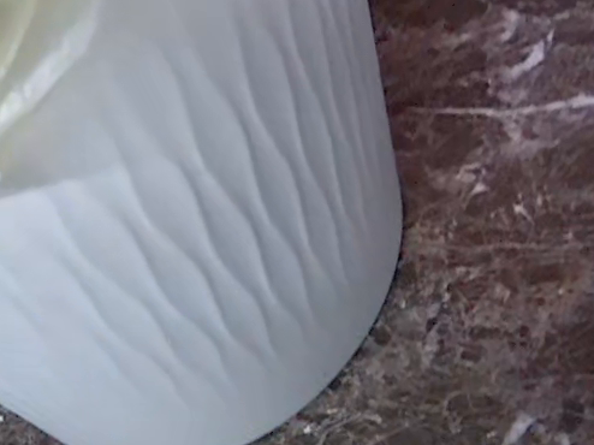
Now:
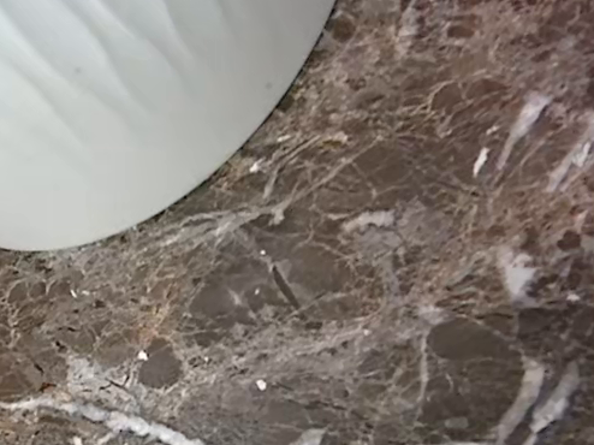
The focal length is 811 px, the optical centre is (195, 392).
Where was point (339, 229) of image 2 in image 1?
out of view
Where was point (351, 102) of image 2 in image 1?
[386, 393]
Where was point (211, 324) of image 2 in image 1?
out of view
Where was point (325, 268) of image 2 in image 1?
out of view
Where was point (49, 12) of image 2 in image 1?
[191, 332]
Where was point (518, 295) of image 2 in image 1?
out of view
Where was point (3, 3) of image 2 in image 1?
[163, 327]
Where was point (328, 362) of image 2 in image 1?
out of view
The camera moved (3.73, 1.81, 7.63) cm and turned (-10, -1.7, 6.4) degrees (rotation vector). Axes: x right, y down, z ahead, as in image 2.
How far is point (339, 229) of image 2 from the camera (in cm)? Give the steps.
Same point in image 1: out of view, so can't triangulate
Depth by eye: about 25.5 cm
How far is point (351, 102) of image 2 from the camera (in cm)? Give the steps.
Same point in image 1: (386, 393)
Lens distortion: small, but non-square pixels can throw off triangulation
Depth by eye: about 26.2 cm
